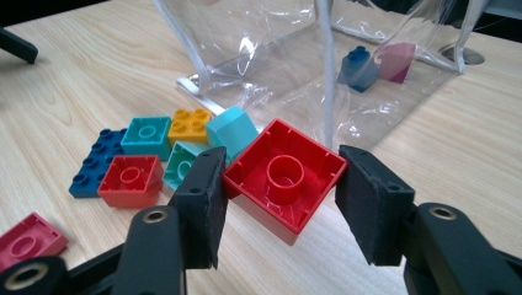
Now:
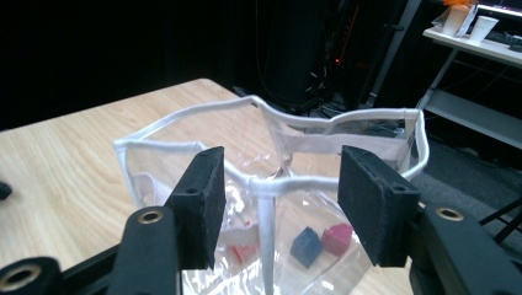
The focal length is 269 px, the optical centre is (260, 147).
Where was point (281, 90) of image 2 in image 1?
hidden
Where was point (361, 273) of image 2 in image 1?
[428, 93]
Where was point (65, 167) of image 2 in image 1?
[87, 40]
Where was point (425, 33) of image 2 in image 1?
out of view
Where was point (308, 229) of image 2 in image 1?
[359, 48]
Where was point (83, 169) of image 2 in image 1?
[104, 40]
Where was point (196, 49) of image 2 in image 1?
out of view
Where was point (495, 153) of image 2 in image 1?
out of view
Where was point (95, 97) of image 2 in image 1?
hidden
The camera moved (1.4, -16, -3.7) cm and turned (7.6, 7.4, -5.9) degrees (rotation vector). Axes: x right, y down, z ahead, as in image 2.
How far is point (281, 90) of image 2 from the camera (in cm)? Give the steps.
In image 1: hidden, so can't triangulate
Depth by eye: about 175.5 cm
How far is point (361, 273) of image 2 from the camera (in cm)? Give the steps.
In image 1: (428, 93)
Lens distortion: small
Corrected for the turn = (428, 93) rotated by (-7.6, -7.4, 5.9) degrees = (384, 146)
Parallax in y = 146 - 273 = -127 px
Pixels from centre = 146 - 147 = -1 px
Depth = (focal length * move down - pixels from centre * move ahead) / parallax = (269 * (-16) - (-1) * (-3.7)) / (-127) = (-4304 - 3.7) / (-127) = -4307.7 / (-127) = 33.9 cm
